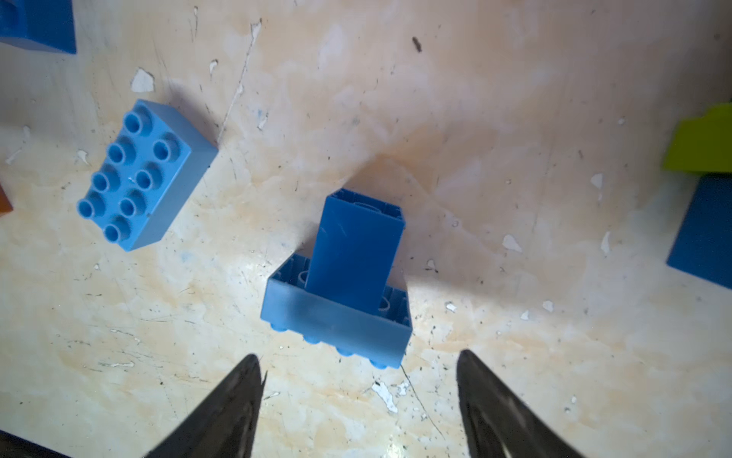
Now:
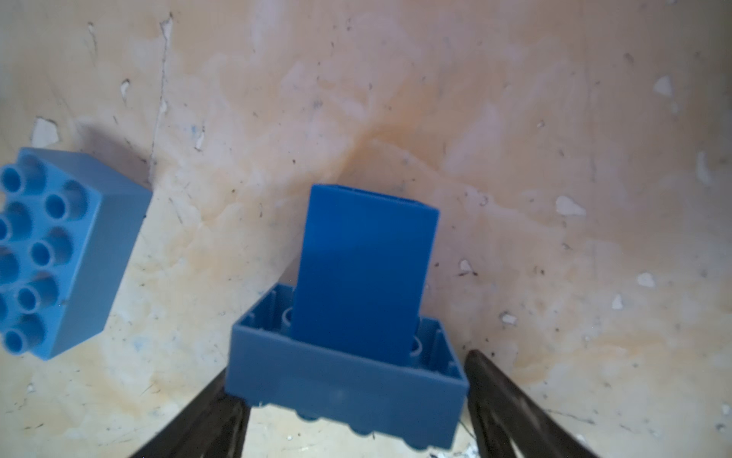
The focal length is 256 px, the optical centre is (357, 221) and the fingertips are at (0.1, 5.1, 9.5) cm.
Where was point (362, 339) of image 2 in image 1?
[349, 294]
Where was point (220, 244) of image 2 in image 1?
[261, 202]
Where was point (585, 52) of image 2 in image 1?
[552, 141]
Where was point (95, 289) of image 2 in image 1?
[166, 211]
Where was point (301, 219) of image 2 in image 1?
[324, 200]
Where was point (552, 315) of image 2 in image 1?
[480, 312]
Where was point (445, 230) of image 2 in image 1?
[423, 236]
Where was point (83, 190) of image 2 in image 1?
[178, 142]
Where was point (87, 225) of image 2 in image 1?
[177, 167]
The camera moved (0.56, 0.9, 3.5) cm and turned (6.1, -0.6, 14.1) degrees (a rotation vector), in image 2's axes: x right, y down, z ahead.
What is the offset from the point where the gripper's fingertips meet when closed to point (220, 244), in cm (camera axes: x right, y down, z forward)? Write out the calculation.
In image 1: (261, 202)
Lens distortion: small
Without the rotation = (261, 202) rotated by (-6.1, 0.6, -14.1) degrees = (265, 253)
Shift in x = 265 - 220 = 45 px
Pixels from centre = 265 - 357 = -92 px
Depth = (focal length · move right - pixels from centre · move ahead) / shift = (256 · 0.56 - (-92) · 3.5) / 45 = (143.36 - (-322)) / 45 = 465.36 / 45 = 10.3 cm
Right of the camera = (x - centre x) · depth / focal length = (220 - 357) · 10.3 / 256 = -5.5 cm
Down from the camera = (y - centre y) · depth / focal length = (244 - 221) · 10.3 / 256 = 0.9 cm
From the fingertips = (right, down, depth) - fingertips = (-5.5, 0.9, 10.3) - (0.1, 5.1, 9.5) = (-5.6, -4.2, 0.8) cm
Would closing now pinch that exact spot? no
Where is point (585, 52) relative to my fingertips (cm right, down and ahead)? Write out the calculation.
In image 1: (552, 141)
Lens distortion: small
Without the rotation = (552, 141) rotated by (-6.1, 0.6, -14.1) degrees = (528, 126)
Shift in y = 126 - 52 = 74 px
Pixels from centre = 126 - 221 = -95 px
Depth = (focal length · move down - pixels from centre · move ahead) / shift = (256 · 0.9 - (-95) · 3.5) / 74 = (230.4 - (-332.5)) / 74 = 562.9 / 74 = 7.6 cm
Right of the camera ≈ 6.8 cm
Down from the camera ≈ -4.7 cm
From the fingertips = (right, down, depth) - fingertips = (6.8, -4.7, 7.6) - (0.1, 5.1, 9.5) = (6.7, -9.8, -1.9) cm
Would closing now pinch that exact spot? no
